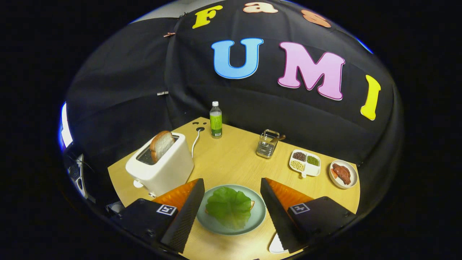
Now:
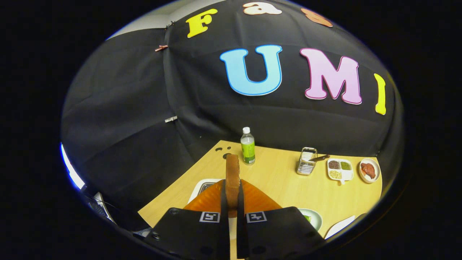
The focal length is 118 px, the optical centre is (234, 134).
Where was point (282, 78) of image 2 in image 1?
[258, 66]
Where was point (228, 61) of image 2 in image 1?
[216, 49]
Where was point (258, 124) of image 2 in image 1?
[233, 105]
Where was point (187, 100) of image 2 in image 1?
[180, 79]
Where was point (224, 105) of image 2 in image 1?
[208, 85]
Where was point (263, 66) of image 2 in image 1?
[244, 55]
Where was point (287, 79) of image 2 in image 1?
[264, 68]
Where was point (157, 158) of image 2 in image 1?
[143, 126]
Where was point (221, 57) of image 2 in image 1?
[212, 45]
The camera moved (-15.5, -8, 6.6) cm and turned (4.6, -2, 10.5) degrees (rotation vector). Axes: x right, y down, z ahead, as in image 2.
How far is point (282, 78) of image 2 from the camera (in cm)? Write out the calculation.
In image 1: (258, 66)
Lens distortion: too large to triangulate
Depth by eye ≈ 47.7 cm
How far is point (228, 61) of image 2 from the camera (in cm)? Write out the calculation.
In image 1: (216, 49)
Lens distortion: too large to triangulate
Depth by eye ≈ 53.7 cm
